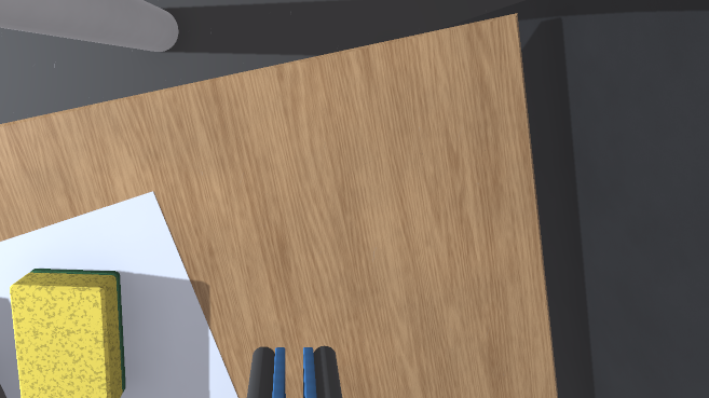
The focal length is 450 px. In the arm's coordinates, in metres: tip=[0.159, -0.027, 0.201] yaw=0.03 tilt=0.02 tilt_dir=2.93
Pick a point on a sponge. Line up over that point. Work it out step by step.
Sponge: at (69, 341)
Going straight down, the gripper lands at: (300, 159)
Offset right in the image ≈ -0.157 m
Offset up in the image ≈ -0.119 m
Image right, in the arm's axes = (cos(yaw), sin(yaw)) = (cos(0.03), sin(0.03)) = (1.000, 0.030)
Image up, in the arm's axes = (-sin(yaw), cos(yaw)) = (-0.030, 1.000)
Move = offset right * image right + offset up * image up = -0.157 * (1.000, 0.030) + (-0.119) * (-0.030, 1.000) = (-0.153, -0.124) m
Goal = tip + move = (0.159, -0.027) + (-0.153, -0.124) = (0.006, -0.151) m
Distance to move = sqrt((-0.153)^2 + (-0.124)^2) = 0.197 m
Lined up to begin with (within 0.02 m)? 0.197 >= 0.02, so no
